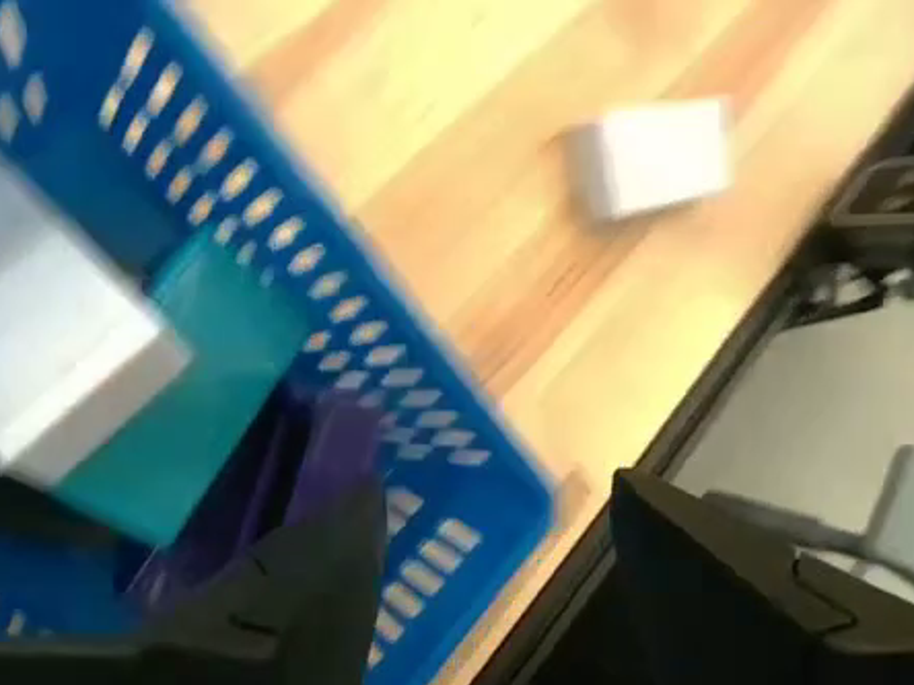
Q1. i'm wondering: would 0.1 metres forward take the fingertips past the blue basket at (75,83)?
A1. Yes

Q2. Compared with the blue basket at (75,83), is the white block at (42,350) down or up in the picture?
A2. Down

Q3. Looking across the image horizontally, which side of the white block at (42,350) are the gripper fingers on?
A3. Right

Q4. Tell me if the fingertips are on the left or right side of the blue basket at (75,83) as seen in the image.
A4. Right

